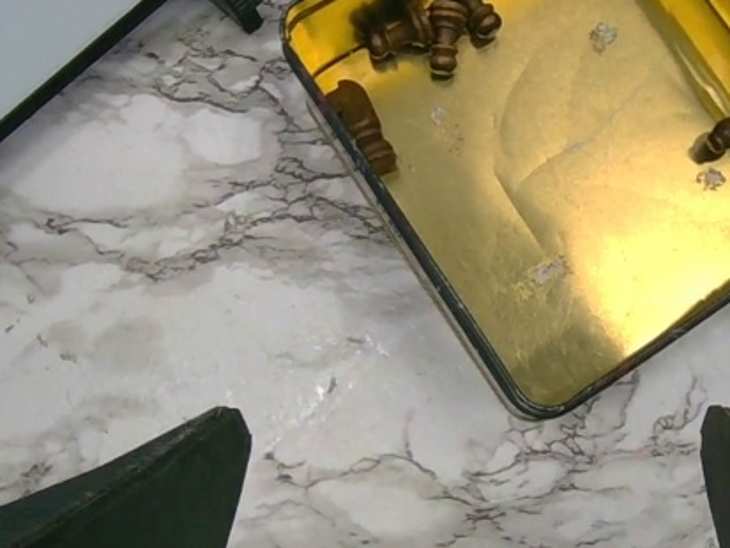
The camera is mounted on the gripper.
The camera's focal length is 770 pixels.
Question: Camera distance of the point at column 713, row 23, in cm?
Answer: 31.1 centimeters

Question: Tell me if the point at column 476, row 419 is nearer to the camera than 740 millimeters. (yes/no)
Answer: yes

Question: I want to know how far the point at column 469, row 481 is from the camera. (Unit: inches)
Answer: 11.4 inches

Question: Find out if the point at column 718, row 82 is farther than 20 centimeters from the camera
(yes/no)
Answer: yes

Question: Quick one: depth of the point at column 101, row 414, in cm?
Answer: 31.4 centimeters

